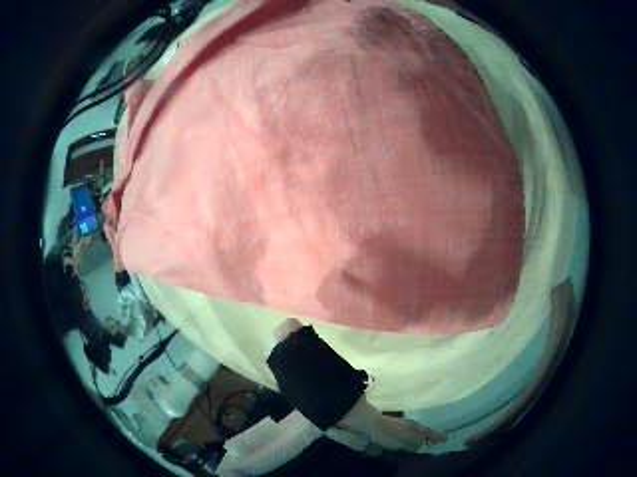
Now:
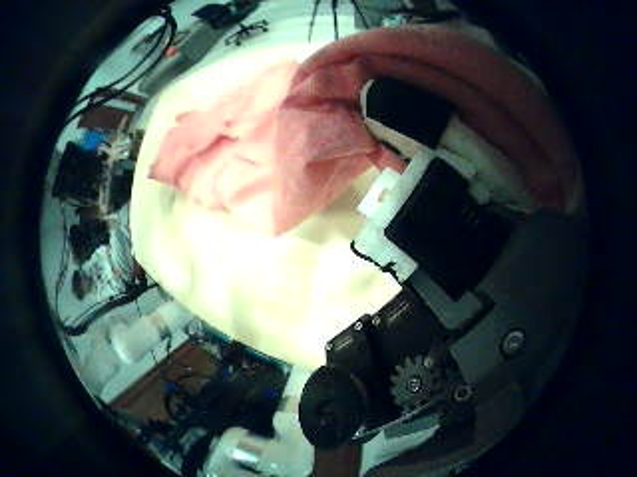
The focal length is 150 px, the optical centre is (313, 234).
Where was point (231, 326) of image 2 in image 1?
[260, 381]
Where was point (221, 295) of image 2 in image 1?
[239, 363]
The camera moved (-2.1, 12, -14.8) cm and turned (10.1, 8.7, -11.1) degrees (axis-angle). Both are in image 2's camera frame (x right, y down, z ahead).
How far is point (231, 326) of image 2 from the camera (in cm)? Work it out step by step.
Match in image 1: (260, 381)
Lens distortion: too large to triangulate
Depth: about 30.6 cm
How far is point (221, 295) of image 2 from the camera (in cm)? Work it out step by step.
Match in image 1: (239, 363)
Lens distortion: too large to triangulate
Depth: about 29.6 cm
